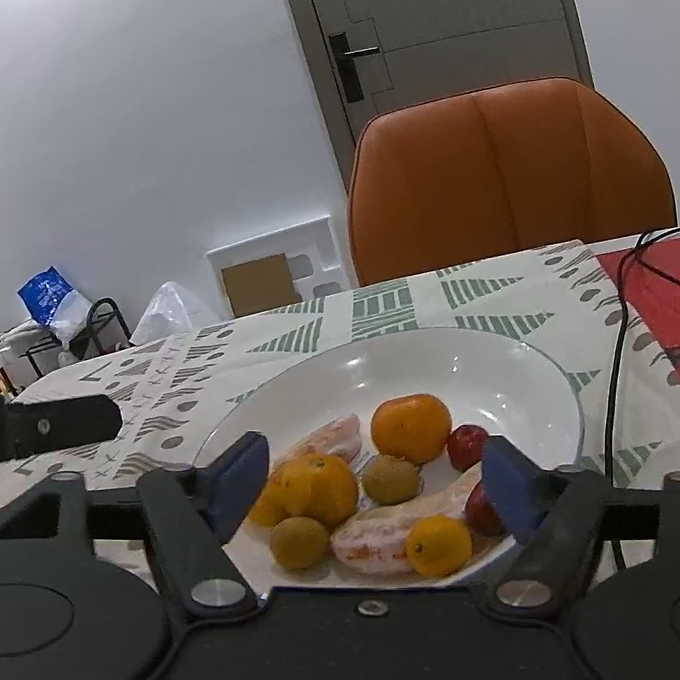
The small orange at (x=411, y=426) has a width of 1.6 inches.
Measured in 3D, the distance from the small orange at (x=411, y=426) to the plate at (x=496, y=382) is 2.4 inches.
